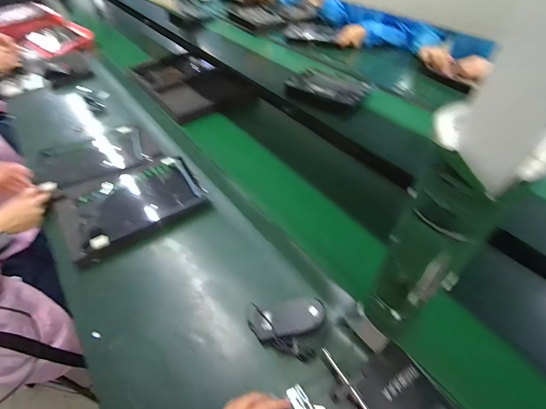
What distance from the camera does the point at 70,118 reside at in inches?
37.45

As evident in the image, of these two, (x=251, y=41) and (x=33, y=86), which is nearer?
(x=33, y=86)

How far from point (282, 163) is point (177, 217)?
1.494ft

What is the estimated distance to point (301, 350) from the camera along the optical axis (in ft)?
1.417

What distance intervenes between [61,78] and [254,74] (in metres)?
0.844

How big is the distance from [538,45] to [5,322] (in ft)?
3.165

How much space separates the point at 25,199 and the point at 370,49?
4.313 feet

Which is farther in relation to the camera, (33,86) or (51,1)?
(51,1)

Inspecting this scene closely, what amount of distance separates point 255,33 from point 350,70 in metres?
0.492

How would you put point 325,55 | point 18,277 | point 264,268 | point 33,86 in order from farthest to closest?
point 325,55 → point 33,86 → point 18,277 → point 264,268

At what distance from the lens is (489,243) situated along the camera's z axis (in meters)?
0.998

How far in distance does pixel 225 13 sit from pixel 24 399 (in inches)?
72.98

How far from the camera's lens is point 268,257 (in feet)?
2.078

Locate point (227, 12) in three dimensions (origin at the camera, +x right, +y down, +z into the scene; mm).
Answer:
(-227, -952, 1457)

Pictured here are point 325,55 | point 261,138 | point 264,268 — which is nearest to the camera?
point 264,268

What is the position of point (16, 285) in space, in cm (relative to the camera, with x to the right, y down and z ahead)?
(-60.1, 18.9, 69.0)

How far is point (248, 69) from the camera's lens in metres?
1.540

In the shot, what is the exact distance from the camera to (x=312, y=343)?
18.14 inches

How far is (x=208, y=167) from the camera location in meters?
0.718

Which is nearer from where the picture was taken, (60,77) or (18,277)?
(18,277)

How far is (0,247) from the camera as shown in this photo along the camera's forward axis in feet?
1.802

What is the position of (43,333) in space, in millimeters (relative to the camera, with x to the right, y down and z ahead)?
(-564, 318, 724)

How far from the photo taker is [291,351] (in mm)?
431
